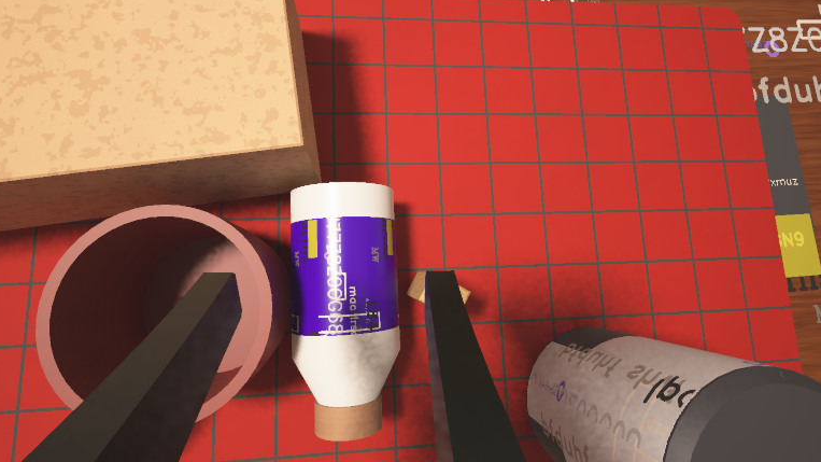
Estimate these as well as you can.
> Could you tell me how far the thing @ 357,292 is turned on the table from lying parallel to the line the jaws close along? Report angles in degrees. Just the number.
88
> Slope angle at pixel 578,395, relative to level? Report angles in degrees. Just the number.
90
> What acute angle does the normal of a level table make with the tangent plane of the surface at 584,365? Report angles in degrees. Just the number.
0
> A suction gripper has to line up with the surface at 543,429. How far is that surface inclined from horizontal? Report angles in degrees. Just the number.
90
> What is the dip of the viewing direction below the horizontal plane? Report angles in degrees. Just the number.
81
